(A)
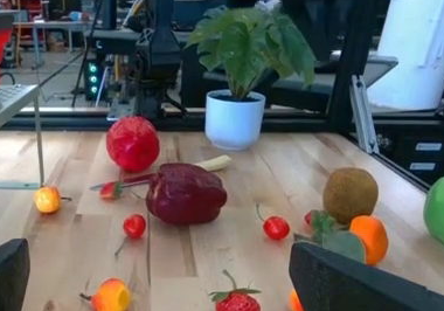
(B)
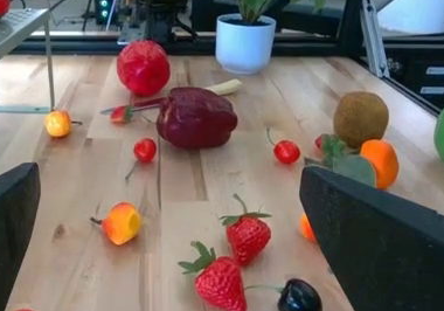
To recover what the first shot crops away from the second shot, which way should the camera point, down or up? down
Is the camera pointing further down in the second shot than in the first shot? yes
